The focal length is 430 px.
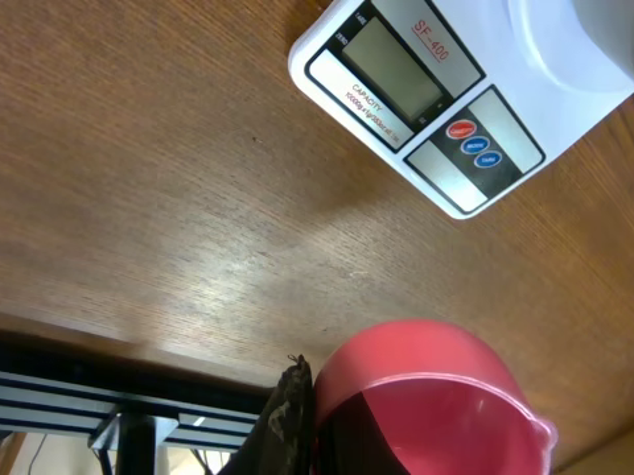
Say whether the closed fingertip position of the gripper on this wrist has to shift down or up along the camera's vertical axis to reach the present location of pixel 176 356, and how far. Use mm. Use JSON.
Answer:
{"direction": "down", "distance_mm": 51}

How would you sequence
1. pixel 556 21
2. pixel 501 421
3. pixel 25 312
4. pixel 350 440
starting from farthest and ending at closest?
pixel 25 312 > pixel 556 21 > pixel 501 421 > pixel 350 440

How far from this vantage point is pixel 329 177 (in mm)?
240

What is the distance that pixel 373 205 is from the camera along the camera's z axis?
10.22 inches

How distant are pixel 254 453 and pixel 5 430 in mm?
319

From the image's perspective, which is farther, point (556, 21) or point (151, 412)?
point (151, 412)

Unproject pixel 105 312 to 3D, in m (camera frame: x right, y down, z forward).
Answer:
(-0.129, 0.045, 0.262)

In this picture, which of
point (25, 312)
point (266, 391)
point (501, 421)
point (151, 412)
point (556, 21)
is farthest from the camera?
point (266, 391)

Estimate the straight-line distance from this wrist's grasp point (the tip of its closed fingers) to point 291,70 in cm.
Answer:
13.9

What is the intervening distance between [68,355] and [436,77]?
27.5 centimetres

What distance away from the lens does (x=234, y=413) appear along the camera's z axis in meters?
0.34

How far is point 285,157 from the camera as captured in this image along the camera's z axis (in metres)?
0.23

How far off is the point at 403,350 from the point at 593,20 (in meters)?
0.15

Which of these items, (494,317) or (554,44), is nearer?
(554,44)

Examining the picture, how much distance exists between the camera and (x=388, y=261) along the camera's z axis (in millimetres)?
295

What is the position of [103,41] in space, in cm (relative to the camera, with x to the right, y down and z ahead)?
(-8.5, -7.9, 17.2)

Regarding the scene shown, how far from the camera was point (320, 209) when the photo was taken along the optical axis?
25.2 centimetres

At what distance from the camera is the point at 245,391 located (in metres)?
0.35

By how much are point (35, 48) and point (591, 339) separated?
1.742 feet

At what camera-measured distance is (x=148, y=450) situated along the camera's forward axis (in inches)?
11.71

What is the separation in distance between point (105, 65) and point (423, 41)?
13.4 centimetres

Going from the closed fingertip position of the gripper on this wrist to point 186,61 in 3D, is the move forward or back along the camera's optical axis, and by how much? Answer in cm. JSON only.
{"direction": "forward", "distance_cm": 8.9}

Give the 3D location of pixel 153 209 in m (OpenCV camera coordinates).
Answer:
(-0.085, -0.015, 0.225)

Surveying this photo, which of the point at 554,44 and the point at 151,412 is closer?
the point at 554,44

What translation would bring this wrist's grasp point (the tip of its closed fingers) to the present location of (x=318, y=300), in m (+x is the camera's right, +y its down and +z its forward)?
(0.000, 0.010, 0.208)

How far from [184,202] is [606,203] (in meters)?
0.30

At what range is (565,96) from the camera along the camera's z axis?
8.43 inches
